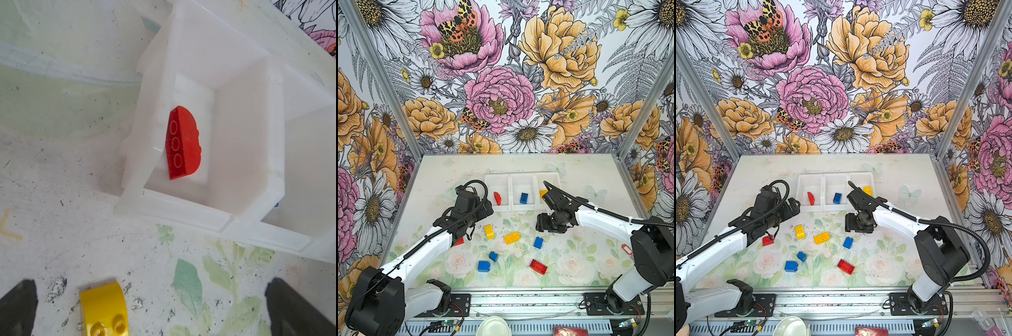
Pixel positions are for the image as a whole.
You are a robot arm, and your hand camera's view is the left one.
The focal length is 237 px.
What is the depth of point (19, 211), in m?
0.180
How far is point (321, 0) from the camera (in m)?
0.428
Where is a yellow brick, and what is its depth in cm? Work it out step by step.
Location: (107, 332)
Endpoints: (83, 332), (128, 328)
Apparent size = sqrt((128 - 83)^2 + (332 - 328)^2) = 45 px
Physical size ≈ 3.3 cm
Depth = focal length * physical size / apparent size = 237 * 3.3 / 45 = 17.4 cm
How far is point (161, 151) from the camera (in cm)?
15.9
